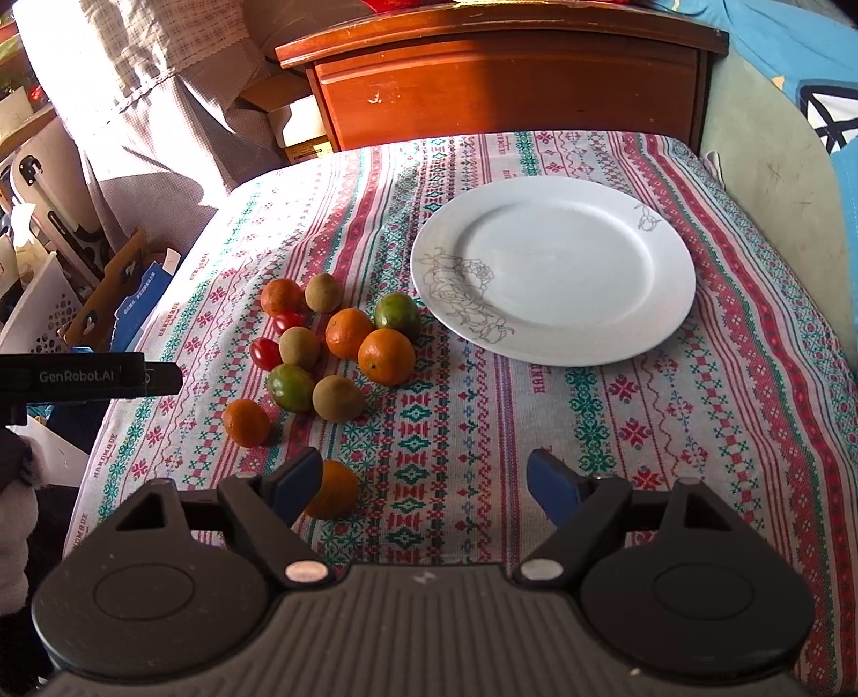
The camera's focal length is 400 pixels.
Measured across, the tan fruit at (338, 400) comes to 2.8 centimetres.
A gripper closing on the orange at (385, 356) needs an opening of about 3.2 centimetres.
As for the orange at (385, 356) and the white plate, the farther away is the white plate.
